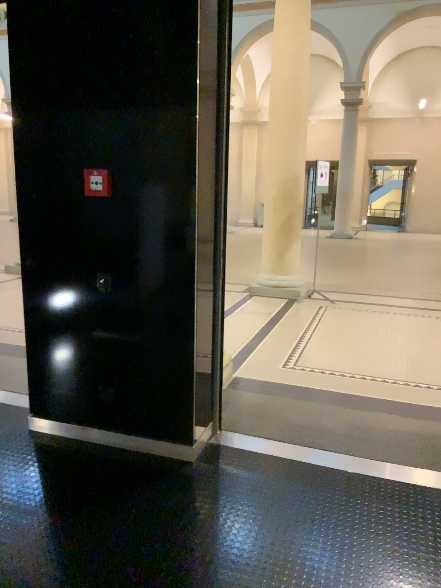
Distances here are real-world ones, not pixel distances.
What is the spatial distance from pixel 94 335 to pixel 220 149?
1217 mm

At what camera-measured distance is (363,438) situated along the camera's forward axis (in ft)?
9.52

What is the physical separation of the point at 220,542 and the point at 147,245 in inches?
55.5

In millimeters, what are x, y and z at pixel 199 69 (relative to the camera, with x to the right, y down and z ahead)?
(-91, -1003, 2250)

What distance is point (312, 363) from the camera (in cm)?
414

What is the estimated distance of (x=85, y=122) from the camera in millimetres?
2473

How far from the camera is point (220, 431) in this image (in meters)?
2.94

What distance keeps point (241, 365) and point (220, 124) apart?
2.12m

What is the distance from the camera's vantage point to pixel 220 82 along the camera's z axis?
2.50 m

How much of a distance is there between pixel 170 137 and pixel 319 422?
6.37 ft

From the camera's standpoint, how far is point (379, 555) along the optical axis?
2.01 m

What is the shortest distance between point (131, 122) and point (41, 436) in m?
1.82

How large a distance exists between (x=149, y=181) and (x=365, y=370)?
98.4 inches

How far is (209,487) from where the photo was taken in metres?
2.43

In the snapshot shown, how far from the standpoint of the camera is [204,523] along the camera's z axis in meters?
2.17

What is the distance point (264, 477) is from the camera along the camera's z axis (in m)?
2.50

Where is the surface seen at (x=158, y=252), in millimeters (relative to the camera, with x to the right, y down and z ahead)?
(-311, -178, 2498)

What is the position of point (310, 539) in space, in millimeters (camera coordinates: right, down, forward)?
(385, 1074, 2088)
